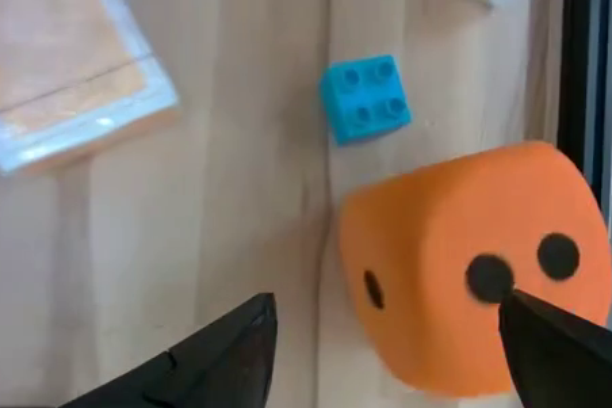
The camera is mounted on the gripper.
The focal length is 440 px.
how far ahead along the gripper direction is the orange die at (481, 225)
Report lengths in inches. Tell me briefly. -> 1.6 inches or so.
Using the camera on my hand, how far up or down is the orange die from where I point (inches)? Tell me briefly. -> Should be 0.4 inches up.
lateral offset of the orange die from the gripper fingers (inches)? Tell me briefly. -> Just about 1.2 inches right.
